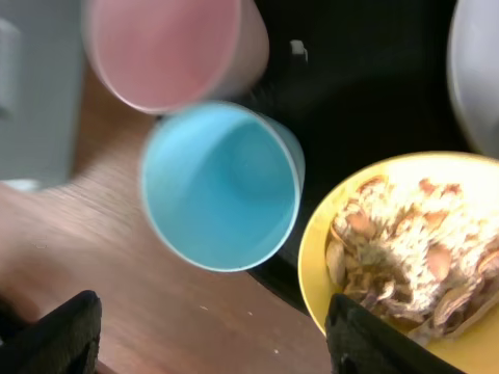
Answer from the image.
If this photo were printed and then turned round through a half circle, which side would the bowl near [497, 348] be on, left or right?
Left.
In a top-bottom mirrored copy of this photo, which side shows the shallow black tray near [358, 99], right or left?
Right.
